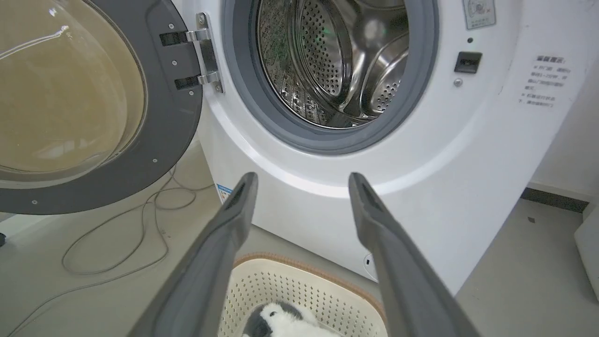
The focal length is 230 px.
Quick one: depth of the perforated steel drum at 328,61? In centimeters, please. around 71.3 centimeters
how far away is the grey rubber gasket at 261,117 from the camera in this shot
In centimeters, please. around 45.1 centimeters
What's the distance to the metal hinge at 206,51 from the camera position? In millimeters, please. around 419 millimeters
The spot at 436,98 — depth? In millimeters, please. around 280 millimeters
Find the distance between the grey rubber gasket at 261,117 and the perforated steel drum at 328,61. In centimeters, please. around 38.5 centimeters
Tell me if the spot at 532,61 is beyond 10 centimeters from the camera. yes
